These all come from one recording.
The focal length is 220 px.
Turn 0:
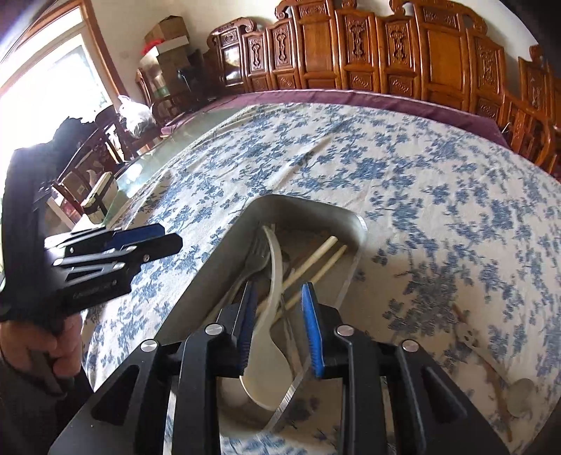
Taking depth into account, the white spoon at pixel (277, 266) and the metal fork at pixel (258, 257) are 0.040 metres apart.
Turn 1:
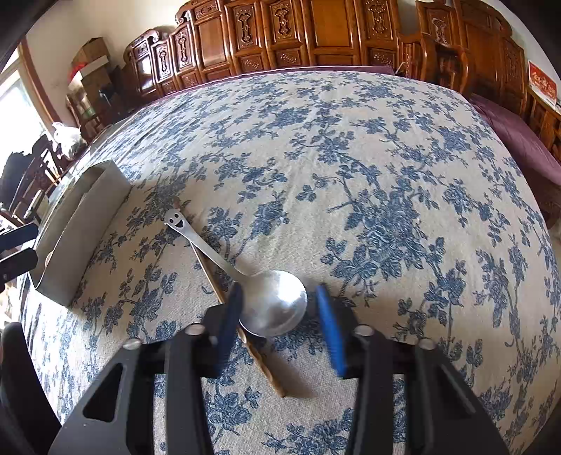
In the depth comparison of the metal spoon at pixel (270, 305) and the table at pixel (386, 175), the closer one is the metal spoon.
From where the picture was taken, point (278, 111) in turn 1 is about 0.283 metres away.
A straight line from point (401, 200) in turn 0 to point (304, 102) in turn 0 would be 0.865 metres long.
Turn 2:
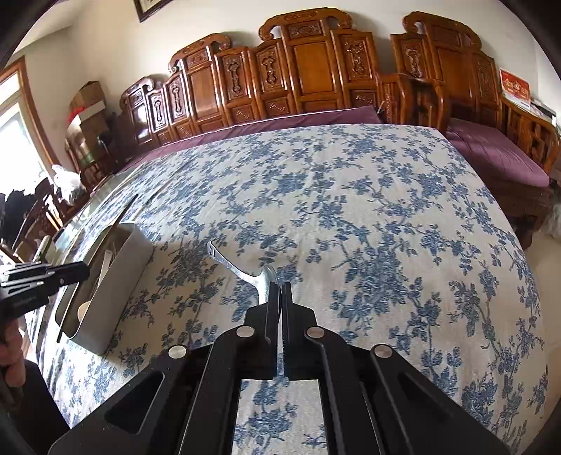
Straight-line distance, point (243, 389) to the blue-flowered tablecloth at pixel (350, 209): 0.239 metres.
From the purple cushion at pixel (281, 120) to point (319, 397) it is 1.122 metres.
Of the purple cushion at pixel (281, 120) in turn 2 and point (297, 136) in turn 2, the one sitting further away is the purple cushion at pixel (281, 120) in turn 2.
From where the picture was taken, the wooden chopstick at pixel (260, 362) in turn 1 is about 0.110 metres away.
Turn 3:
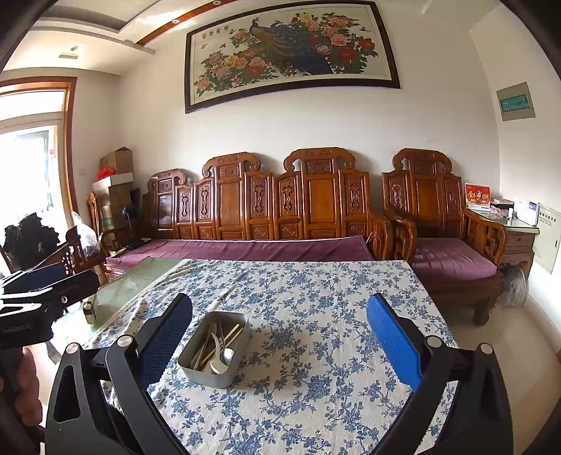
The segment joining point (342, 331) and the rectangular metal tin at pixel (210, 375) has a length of 0.338 metres.
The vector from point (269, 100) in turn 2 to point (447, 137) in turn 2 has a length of 0.937 metres.
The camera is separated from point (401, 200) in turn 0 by 0.249 metres.
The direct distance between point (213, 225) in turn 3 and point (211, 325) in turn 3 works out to 1.272 metres.
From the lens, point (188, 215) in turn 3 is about 1.776 metres away.
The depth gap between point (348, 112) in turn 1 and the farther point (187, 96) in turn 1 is 0.250 metres.
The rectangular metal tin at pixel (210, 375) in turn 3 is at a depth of 0.344 metres.
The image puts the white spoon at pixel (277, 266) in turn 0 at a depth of 0.203 metres.
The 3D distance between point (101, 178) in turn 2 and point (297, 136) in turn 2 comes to 1.781 metres.
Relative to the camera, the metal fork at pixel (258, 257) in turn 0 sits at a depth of 0.237 metres.
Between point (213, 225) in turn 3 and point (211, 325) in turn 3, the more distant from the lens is point (213, 225) in turn 3.
